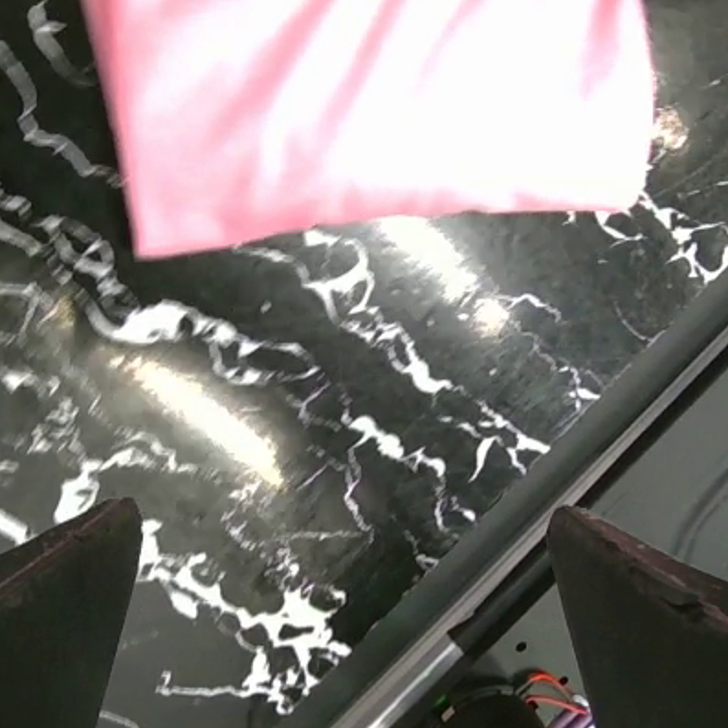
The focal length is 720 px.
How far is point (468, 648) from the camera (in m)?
0.372
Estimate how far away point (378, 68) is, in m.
0.243
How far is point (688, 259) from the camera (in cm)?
32.9
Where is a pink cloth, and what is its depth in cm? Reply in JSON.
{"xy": [275, 107], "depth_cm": 23.3}
